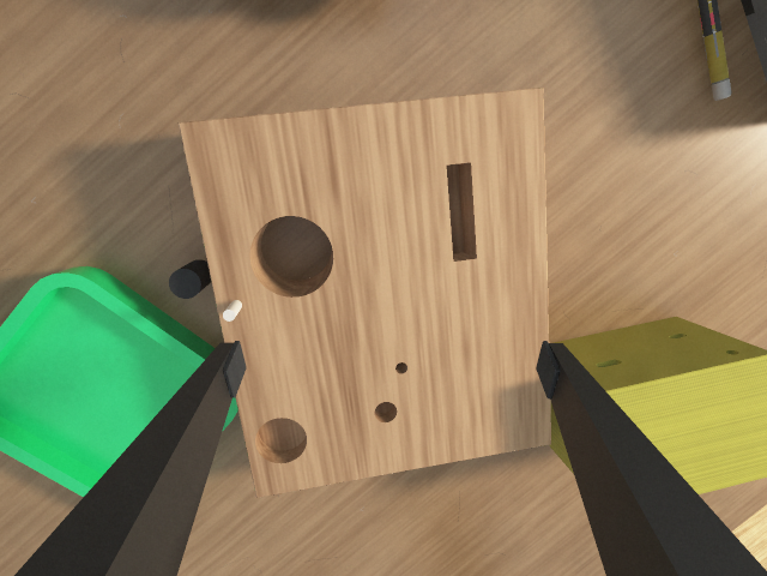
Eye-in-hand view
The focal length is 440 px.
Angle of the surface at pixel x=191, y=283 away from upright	90°
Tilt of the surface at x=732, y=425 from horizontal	0°
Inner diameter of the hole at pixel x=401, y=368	7 mm
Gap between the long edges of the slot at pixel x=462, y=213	13 mm
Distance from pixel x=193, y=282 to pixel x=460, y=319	142 mm
